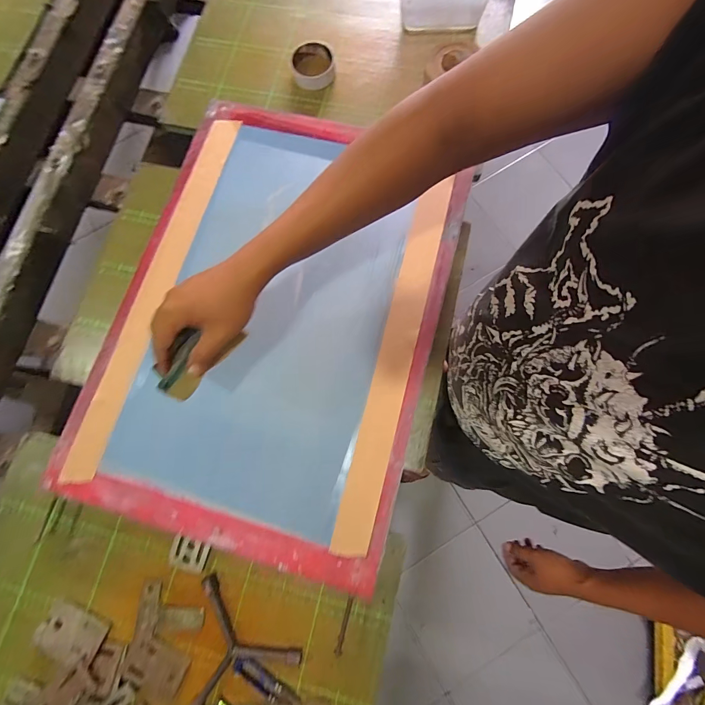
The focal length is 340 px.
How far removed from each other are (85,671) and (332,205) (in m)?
0.65

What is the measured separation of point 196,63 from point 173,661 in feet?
3.23

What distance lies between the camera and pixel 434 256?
1.688 feet

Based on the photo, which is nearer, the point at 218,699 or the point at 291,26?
the point at 218,699

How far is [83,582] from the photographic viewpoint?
485 mm

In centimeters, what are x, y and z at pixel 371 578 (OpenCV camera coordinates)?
(2.5, 28.0, 42.4)

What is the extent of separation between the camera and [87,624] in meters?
0.47

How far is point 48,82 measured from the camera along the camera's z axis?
2.242ft

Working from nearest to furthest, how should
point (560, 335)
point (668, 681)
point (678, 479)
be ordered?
point (678, 479)
point (560, 335)
point (668, 681)

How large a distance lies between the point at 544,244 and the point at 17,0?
3.889ft

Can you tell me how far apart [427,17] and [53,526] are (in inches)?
39.98

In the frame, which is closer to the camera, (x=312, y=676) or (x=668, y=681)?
(x=312, y=676)

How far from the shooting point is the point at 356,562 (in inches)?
17.09

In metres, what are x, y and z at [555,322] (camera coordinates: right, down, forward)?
(0.159, -0.024, 0.257)

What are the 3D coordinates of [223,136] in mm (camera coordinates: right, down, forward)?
(-221, -373, 593)

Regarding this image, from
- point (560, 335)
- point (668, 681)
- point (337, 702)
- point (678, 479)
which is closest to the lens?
point (678, 479)

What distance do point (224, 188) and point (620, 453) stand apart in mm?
606

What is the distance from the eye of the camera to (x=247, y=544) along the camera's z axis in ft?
1.47

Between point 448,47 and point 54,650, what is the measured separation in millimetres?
1048

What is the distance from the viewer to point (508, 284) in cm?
32.6

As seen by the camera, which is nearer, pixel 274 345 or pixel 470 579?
pixel 274 345

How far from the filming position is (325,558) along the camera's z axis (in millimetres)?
438

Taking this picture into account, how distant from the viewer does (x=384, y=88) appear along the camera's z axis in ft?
2.02
